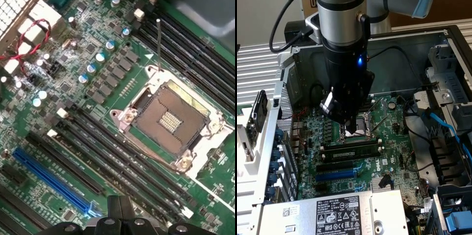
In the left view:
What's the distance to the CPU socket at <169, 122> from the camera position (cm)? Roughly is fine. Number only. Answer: 24
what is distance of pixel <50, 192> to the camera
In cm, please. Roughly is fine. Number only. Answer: 24
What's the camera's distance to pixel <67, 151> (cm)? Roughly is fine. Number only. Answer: 24
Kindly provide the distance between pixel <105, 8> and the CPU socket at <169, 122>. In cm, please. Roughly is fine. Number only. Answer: 13
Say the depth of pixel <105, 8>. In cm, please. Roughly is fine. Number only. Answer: 24
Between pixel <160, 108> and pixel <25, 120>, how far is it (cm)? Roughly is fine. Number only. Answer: 13
